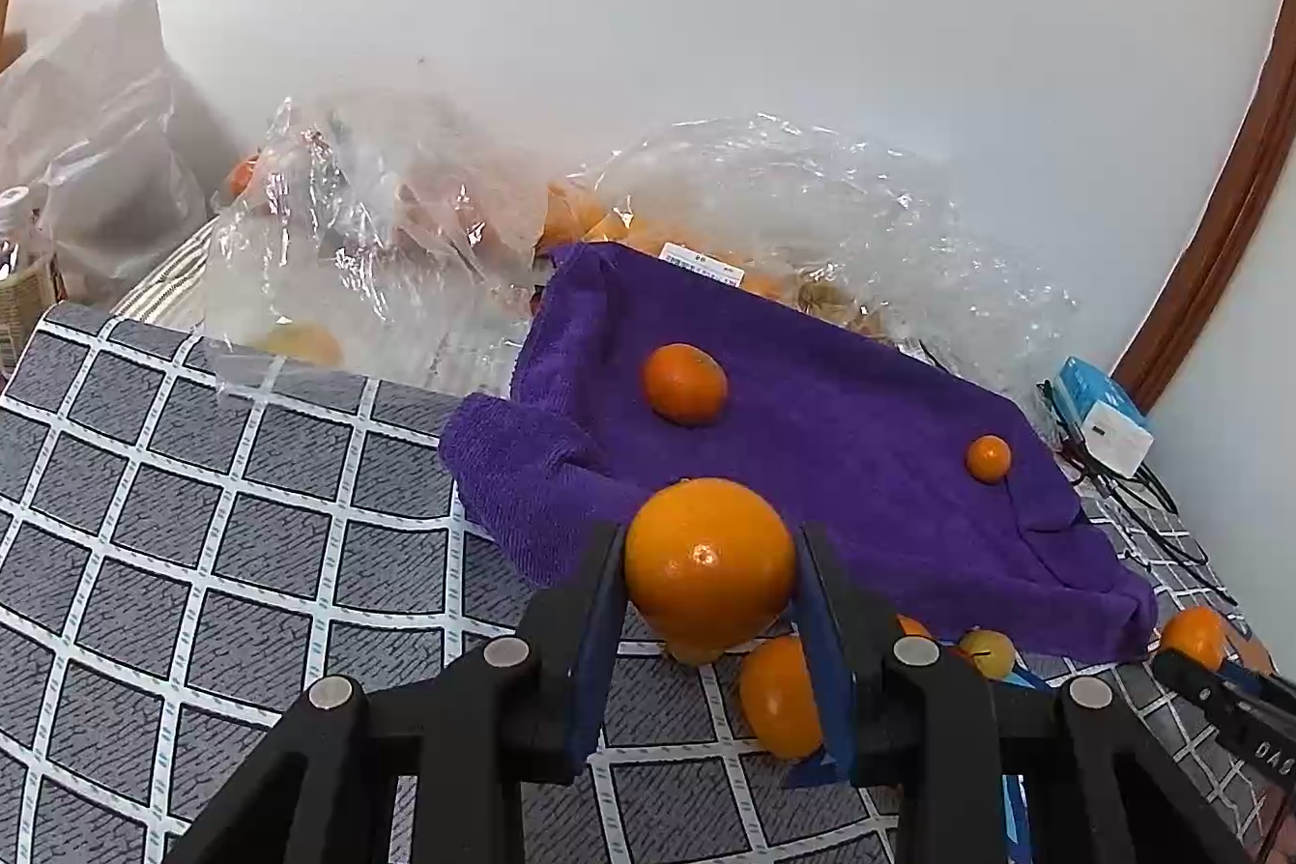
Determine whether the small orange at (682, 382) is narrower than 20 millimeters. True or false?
false
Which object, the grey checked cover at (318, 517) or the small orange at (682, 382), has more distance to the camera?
the small orange
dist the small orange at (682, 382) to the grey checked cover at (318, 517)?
about 6.5 inches
